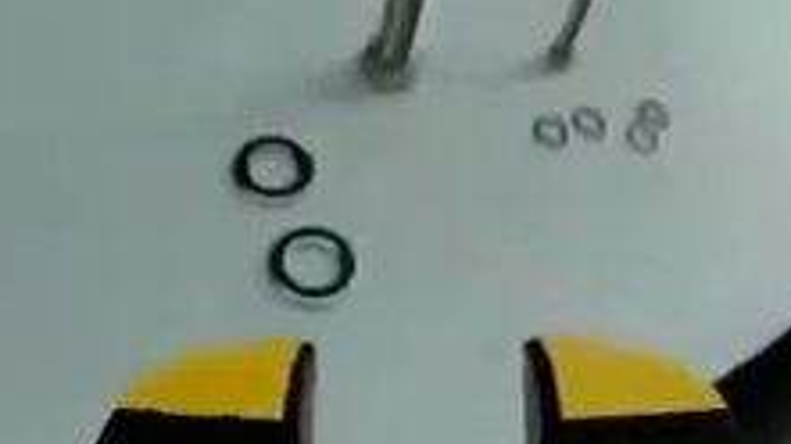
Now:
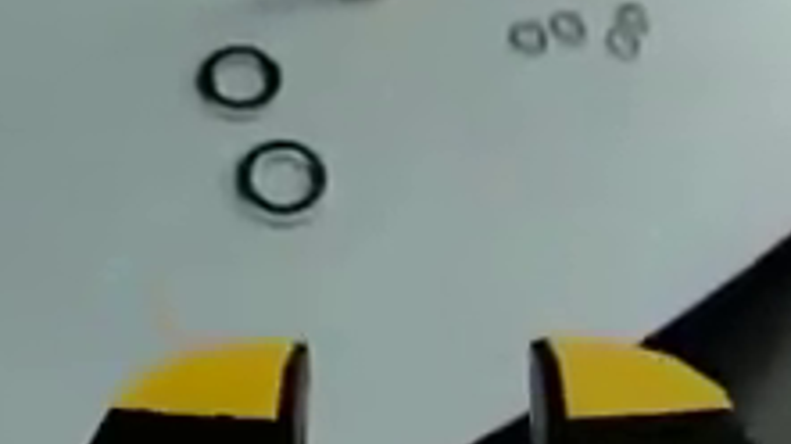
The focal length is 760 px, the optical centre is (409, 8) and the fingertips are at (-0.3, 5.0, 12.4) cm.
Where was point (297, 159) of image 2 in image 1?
[327, 246]
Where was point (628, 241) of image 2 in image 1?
[647, 322]
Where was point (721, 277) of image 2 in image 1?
[733, 362]
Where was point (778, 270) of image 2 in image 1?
[789, 356]
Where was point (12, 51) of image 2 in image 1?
[49, 132]
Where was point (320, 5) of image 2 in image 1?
[352, 98]
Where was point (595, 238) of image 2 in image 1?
[613, 323]
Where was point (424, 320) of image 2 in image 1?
[443, 400]
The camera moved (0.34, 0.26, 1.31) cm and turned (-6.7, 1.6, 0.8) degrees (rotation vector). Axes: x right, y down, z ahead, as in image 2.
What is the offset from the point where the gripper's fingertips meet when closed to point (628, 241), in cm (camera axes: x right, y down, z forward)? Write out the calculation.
In image 1: (647, 322)
Lens distortion: too large to triangulate
Estimated depth: about 29.7 cm
Right of the camera: about 9.1 cm
Down from the camera: about 9.7 cm
Offset = (right, down, depth) - fingertips = (9.1, 9.7, 29.7) - (-0.3, 5.0, 12.4) = (9.4, 4.7, 17.3) cm
Between the fingers? no
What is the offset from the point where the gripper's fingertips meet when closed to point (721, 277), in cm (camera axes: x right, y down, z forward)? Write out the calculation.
In image 1: (733, 362)
Lens distortion: too large to triangulate
Estimated depth: about 29.1 cm
Right of the camera: about 13.3 cm
Down from the camera: about 11.5 cm
Offset = (right, down, depth) - fingertips = (13.3, 11.5, 29.1) - (-0.3, 5.0, 12.4) = (13.6, 6.5, 16.7) cm
Between the fingers? no
